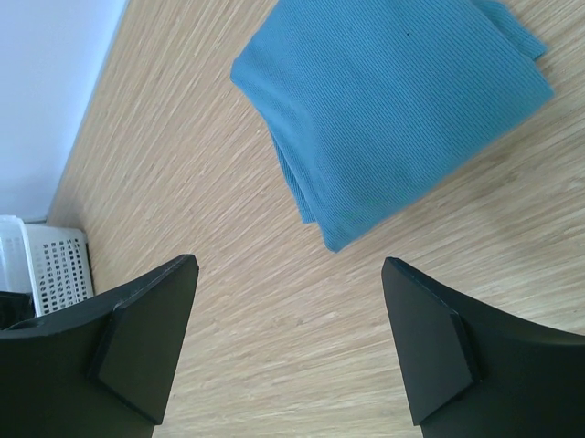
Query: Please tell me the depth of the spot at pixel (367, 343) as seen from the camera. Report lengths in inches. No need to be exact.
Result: 11
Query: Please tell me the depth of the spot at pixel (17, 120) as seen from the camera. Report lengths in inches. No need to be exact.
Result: 23
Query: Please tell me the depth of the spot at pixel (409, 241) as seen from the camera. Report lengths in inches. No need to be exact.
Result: 10
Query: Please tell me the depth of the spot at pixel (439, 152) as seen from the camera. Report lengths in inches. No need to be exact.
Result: 8
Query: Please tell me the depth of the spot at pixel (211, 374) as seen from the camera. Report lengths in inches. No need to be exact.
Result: 18
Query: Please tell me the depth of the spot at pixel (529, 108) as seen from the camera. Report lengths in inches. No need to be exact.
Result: 7
